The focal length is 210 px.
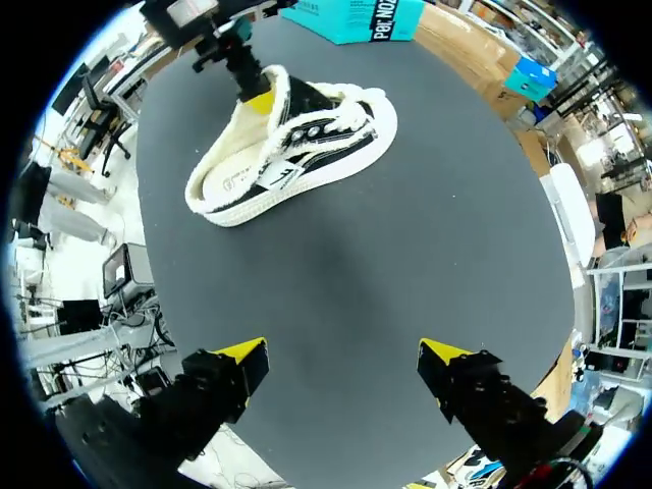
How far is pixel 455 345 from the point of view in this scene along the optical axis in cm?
23.3

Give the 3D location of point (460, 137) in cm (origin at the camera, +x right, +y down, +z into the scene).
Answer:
(19.8, -19.9, 26.5)

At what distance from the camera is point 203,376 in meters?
0.057

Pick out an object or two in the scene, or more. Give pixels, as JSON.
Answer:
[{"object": "shoe", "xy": [290, 153]}]

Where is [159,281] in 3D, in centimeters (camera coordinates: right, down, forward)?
(-24.0, 3.0, 21.0)

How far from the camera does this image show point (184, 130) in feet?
0.763

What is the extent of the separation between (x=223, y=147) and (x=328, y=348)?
23.7 cm

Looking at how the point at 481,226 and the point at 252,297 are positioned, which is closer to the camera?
the point at 252,297

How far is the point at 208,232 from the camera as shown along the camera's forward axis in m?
0.222

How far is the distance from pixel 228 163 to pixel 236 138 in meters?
0.027

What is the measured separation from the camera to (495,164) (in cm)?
26.7

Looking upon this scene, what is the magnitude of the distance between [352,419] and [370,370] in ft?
0.249

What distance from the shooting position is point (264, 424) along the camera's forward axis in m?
0.204

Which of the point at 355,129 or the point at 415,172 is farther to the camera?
the point at 415,172

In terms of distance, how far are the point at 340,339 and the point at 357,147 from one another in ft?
0.685

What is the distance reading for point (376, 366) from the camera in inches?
8.79

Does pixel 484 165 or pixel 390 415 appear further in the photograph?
pixel 484 165

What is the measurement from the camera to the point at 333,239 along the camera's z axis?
0.232 meters
